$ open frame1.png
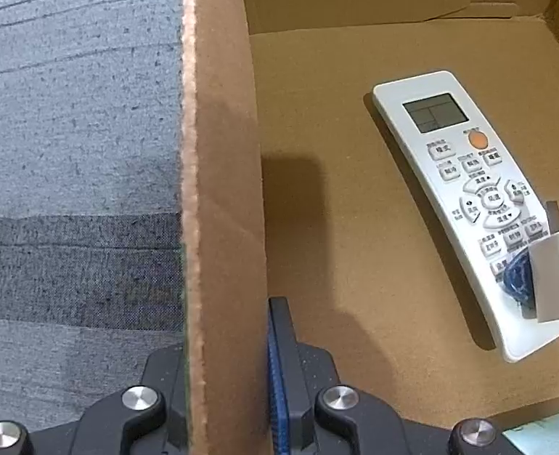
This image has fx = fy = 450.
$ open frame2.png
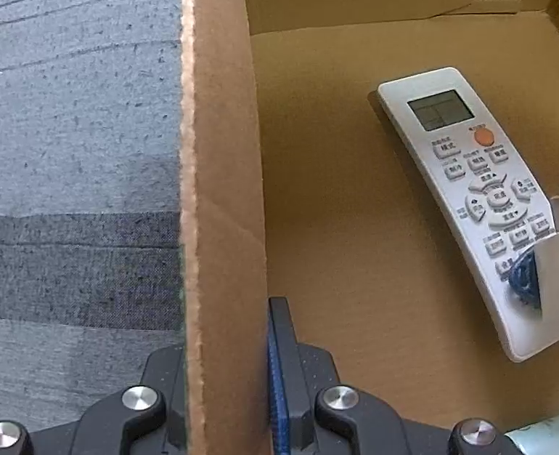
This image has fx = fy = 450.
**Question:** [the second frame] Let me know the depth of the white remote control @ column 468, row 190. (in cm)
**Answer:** 17.0cm

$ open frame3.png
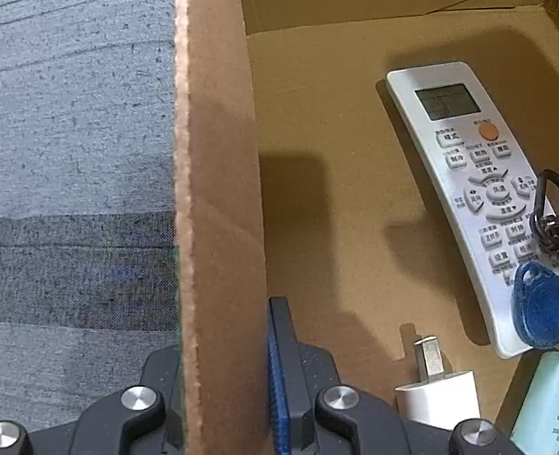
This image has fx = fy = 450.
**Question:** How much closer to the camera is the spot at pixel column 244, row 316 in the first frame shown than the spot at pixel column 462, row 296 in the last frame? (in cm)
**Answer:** 8.0cm

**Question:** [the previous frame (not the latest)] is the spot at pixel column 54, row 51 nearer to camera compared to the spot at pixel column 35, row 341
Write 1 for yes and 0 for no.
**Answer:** 0

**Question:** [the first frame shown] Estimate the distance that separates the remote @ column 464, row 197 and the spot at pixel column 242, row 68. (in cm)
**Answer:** 10.3cm

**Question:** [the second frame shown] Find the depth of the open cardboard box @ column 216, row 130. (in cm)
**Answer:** 9.5cm

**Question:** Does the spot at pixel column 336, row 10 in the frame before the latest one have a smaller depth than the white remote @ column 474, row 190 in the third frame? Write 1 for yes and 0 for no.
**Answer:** 0

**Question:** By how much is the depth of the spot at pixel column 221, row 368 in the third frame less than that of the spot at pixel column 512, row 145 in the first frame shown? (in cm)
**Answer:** 12.5cm

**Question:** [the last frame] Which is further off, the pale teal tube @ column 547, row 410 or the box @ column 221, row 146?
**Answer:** The pale teal tube

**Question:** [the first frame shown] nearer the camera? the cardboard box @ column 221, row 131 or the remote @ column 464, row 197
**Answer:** The cardboard box

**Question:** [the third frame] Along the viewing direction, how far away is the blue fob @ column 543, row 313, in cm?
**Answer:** 13.9cm

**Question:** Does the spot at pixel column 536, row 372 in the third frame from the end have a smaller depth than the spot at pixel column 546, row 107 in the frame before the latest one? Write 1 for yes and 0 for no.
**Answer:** 1

